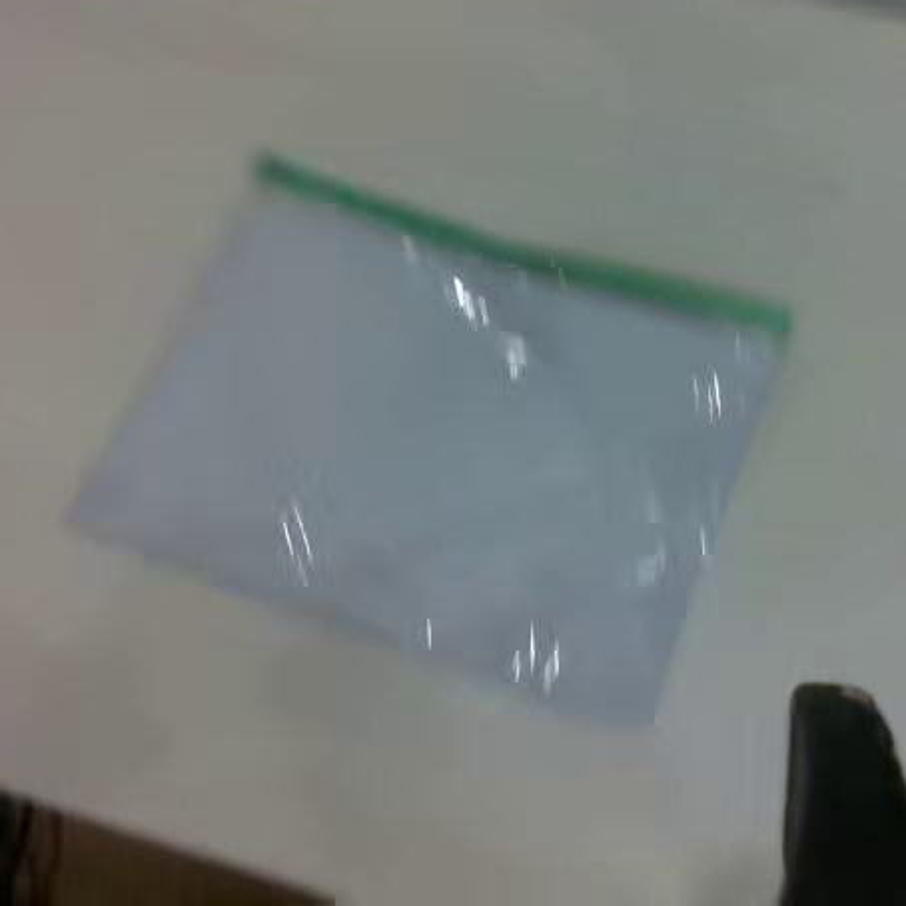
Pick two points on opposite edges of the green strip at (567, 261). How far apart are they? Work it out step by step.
Actual size ≈ 32.3 cm
Edge pixels: (254, 170), (789, 326)
Size in pixels = √((789 − 254)² + (326 − 170)²) = 557 px
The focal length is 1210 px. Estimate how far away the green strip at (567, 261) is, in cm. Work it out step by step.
Distance from the camera = focal length × actual size ÷ size in pixels = 1210 × 32.3 ÷ 557 = 70.2 cm
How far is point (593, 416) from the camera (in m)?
0.66
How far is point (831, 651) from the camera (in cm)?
61.1
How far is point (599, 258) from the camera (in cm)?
68.6
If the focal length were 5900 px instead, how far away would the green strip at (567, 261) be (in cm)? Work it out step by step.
Distance from the camera = focal length × actual size ÷ size in pixels = 5900 × 32.3 ÷ 557 = 342.1 cm
